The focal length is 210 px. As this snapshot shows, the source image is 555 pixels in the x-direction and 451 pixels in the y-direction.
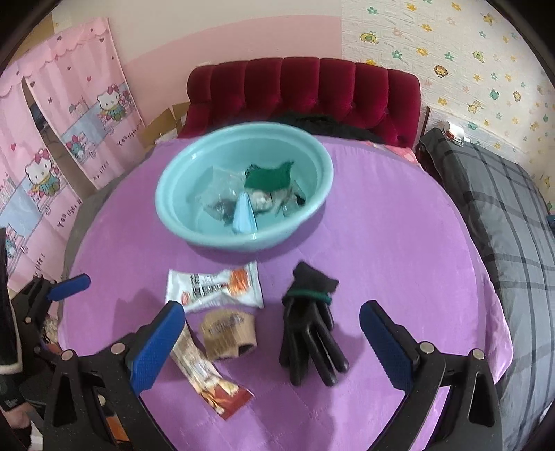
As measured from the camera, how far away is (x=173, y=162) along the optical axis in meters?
0.324

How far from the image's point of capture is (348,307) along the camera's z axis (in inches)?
10.19

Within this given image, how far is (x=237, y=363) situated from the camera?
0.238 metres

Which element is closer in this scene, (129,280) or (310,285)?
(310,285)

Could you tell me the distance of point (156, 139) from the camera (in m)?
1.076

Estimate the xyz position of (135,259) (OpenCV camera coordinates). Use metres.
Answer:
(-0.256, 0.035, 0.335)

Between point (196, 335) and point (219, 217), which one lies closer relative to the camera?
point (196, 335)

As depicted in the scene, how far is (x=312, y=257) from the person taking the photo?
12.09 inches

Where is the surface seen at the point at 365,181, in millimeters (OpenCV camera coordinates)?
(180, -115, 378)

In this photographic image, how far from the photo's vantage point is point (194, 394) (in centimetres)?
21.5

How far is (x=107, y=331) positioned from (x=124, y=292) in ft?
0.268

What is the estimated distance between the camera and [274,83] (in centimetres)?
83.0

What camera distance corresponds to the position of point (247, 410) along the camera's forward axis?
0.662 feet

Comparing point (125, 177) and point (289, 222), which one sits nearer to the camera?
point (289, 222)

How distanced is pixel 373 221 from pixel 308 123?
0.618 meters

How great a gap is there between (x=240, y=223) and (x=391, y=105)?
0.988 metres

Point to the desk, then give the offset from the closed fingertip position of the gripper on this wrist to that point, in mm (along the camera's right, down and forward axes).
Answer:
[398, 243], offset (197, -32, 167)

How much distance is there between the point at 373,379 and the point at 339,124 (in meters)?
0.913
